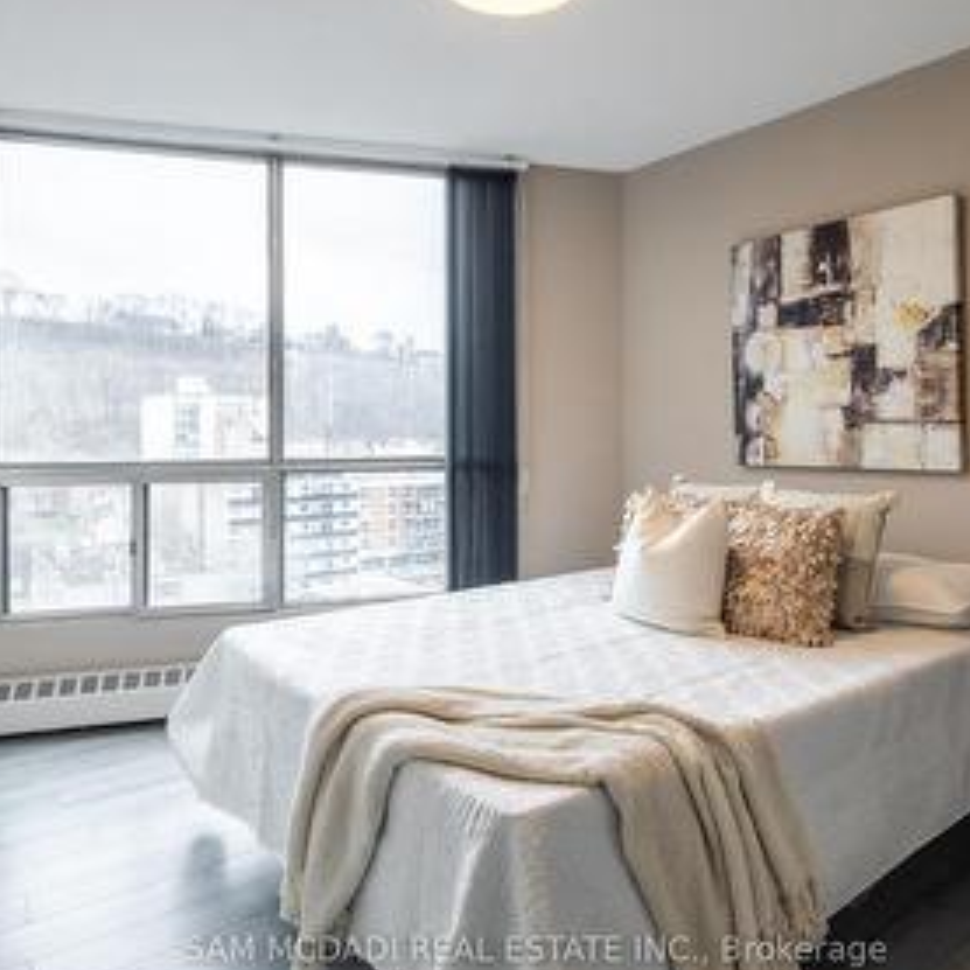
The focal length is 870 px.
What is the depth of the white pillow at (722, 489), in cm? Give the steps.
Endpoints: (669, 486), (774, 493)
Real span ≈ 37.4 cm
Span in the image = √((774 - 669)² + (493 - 486)²) = 105 px
Distance from the camera = focal length × real span / span in the image = 870 × 37.4 / 105 = 309.9 cm
